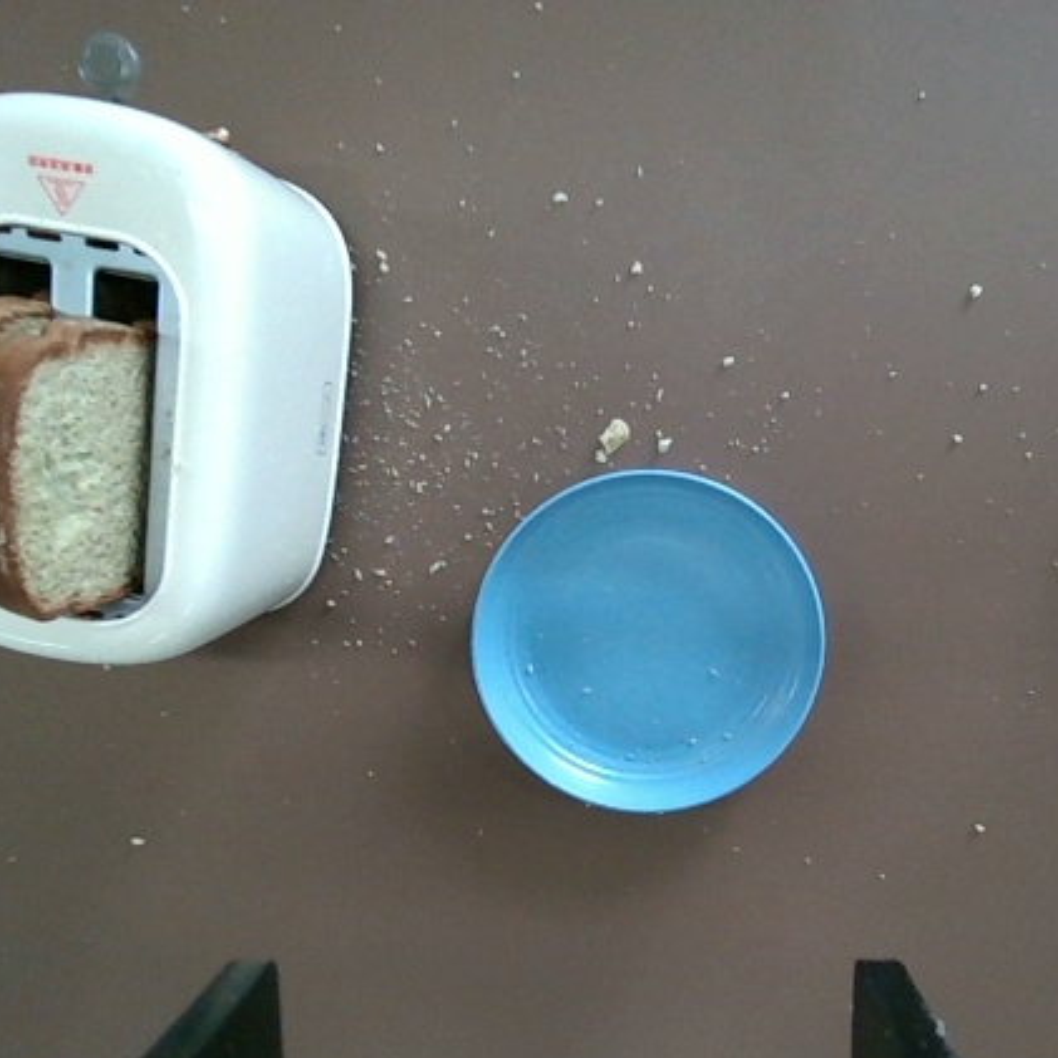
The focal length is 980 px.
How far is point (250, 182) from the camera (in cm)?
39.8
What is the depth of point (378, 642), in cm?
56.9
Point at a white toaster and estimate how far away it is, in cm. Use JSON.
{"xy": [106, 207], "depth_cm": 36.5}
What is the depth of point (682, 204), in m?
0.52
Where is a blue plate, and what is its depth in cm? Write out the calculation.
Position in the image: (649, 621)
Opposite edges: (473, 640), (823, 640)
Size in the image = 823 - 473 = 350 px
Real size ≈ 19.6 cm
Distance from the camera = focal length × real size / size in the image = 980 × 19.6 / 350 = 54.9 cm
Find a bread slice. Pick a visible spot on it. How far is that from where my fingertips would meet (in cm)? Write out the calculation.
Where the fingertips would meet: pixel (570, 981), depth ≈ 16.4 cm
Bread slice: pixel (51, 446), depth ≈ 33.8 cm
Ahead = object depth - fingertip depth = 33.8 - 16.4 = 17.4 cm
Right of the fingertips ≈ -19.2 cm
Down from the fingertips ≈ -12.1 cm
Total distance = √(ahead² + right² + down²) = √(17.4² + (-19.2)² + (-12.1)²) = 28.6 cm
